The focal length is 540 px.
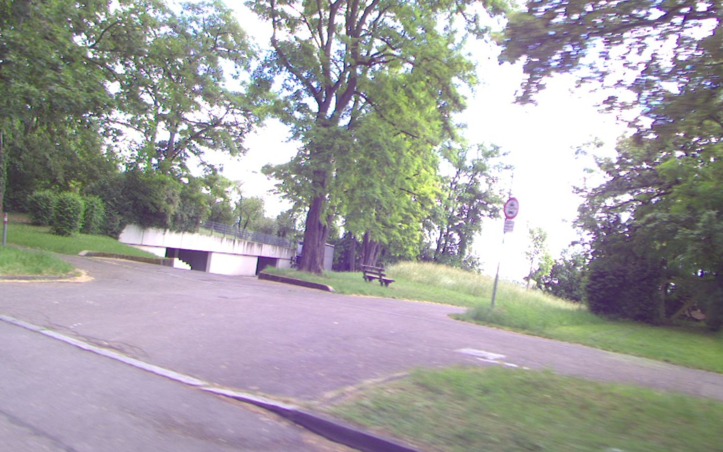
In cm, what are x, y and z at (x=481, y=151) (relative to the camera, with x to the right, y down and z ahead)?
(1427, -843, 6341)

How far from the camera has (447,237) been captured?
57.0 metres

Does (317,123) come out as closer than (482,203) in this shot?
Yes

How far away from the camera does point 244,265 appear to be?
2056 inches

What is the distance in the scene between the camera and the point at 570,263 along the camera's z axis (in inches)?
2372

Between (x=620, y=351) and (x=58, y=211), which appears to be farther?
(x=58, y=211)

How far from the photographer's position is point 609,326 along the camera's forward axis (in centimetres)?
1647

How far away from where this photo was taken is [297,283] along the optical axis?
19.3m

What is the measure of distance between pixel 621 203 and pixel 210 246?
32138 millimetres

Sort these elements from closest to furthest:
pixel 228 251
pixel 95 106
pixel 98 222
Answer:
pixel 95 106 < pixel 98 222 < pixel 228 251

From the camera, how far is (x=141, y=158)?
32124 mm

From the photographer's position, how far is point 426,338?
359 inches

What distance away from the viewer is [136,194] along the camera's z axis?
3194 cm

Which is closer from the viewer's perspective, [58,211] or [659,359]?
[659,359]

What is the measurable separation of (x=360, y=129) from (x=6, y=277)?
11.9m

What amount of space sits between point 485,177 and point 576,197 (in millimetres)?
41608

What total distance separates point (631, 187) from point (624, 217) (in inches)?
96.7

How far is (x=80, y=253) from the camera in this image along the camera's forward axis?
18072 millimetres

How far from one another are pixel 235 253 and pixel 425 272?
22.8 meters

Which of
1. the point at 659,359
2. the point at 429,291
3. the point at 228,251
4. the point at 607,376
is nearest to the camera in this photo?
the point at 607,376

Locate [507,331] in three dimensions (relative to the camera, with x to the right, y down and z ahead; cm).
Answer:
(327, 227, 1184)

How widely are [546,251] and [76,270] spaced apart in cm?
3736

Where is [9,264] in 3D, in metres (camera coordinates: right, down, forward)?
(-6.63, 0.70, 10.79)
